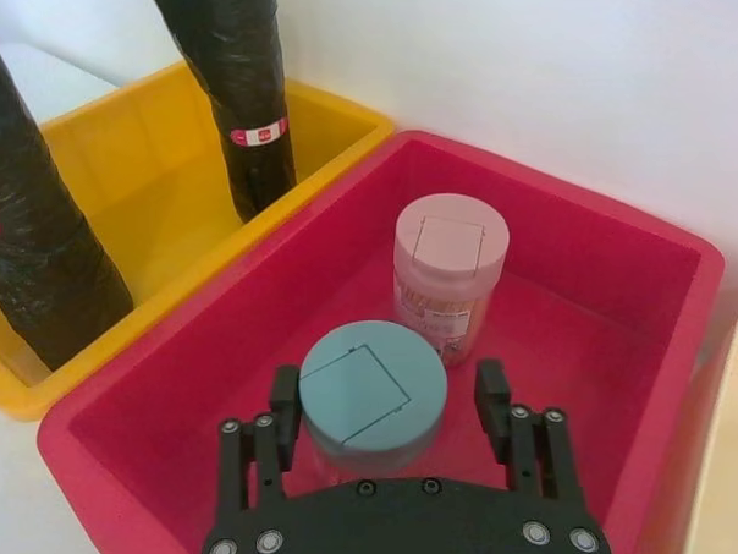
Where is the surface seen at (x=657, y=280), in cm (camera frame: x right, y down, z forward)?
(14.4, 0.2, 23.7)

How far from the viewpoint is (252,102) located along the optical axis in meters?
0.255

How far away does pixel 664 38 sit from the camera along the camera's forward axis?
0.194m

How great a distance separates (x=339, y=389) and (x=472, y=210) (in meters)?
0.102

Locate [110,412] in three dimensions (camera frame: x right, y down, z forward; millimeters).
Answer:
(-96, 50, 178)

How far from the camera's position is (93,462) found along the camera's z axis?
0.155 meters

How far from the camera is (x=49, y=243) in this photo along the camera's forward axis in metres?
0.211

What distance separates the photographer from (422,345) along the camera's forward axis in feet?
0.569

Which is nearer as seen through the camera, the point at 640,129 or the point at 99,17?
the point at 640,129

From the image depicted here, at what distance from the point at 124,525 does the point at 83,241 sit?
0.458ft

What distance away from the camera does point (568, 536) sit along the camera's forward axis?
97 mm

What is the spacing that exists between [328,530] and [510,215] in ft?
0.688

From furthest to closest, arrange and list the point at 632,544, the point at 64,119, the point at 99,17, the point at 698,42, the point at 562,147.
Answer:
the point at 99,17 > the point at 64,119 > the point at 562,147 > the point at 698,42 > the point at 632,544

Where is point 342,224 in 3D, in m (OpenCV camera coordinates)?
(-0.014, -0.028, 0.257)

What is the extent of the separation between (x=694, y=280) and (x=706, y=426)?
0.075 metres

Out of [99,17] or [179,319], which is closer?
[179,319]

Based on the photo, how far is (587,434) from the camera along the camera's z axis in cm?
22.8

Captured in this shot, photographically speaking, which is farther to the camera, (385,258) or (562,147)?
(385,258)

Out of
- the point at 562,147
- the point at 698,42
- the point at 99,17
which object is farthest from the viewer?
the point at 99,17

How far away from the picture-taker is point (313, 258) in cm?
24.8

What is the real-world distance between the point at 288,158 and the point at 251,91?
55 millimetres

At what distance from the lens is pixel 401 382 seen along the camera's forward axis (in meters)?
0.166

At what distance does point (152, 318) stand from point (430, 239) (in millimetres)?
118
